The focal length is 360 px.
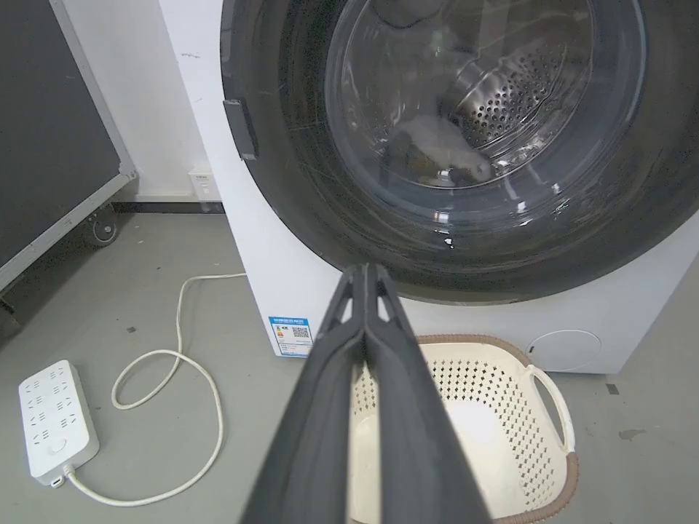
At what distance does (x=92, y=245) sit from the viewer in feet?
3.77

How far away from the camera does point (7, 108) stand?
774 millimetres

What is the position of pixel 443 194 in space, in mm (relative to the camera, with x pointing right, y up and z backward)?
(122, 87, -455)

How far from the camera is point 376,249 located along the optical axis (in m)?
0.44

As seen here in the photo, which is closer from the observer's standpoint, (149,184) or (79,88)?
(79,88)

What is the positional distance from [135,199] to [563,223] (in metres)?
1.31

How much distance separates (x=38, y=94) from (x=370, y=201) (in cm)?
92.7

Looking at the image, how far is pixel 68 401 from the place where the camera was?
2.201ft

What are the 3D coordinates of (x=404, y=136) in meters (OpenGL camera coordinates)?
(0.066, 0.151, -0.420)

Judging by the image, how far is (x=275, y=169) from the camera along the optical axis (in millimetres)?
399

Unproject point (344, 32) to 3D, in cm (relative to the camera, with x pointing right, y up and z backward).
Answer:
(-0.6, 22.7, -34.3)

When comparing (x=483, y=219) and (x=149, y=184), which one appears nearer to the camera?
(x=483, y=219)

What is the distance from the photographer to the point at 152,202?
1.24 meters

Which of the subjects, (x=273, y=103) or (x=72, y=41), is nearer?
(x=273, y=103)

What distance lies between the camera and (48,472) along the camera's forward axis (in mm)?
572

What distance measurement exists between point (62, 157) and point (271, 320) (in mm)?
760

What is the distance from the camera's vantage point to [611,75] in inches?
12.81

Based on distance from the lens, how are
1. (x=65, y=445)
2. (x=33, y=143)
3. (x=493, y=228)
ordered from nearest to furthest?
1. (x=493, y=228)
2. (x=65, y=445)
3. (x=33, y=143)

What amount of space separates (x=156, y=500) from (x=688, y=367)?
93.5 cm

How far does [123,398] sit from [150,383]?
0.168 ft

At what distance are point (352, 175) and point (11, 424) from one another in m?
0.80

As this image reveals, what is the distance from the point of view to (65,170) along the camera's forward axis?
0.92 meters

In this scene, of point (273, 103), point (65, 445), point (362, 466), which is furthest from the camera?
point (65, 445)
